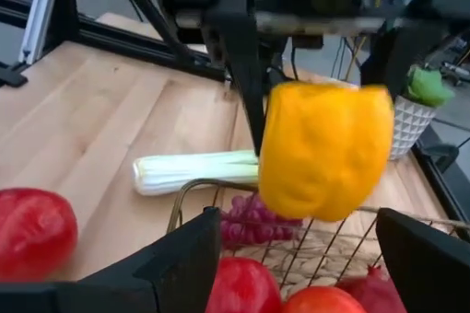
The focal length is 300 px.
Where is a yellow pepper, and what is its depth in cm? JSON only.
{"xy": [329, 127], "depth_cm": 13.9}
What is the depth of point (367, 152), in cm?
14.5
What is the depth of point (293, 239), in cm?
36.0
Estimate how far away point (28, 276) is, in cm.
23.6
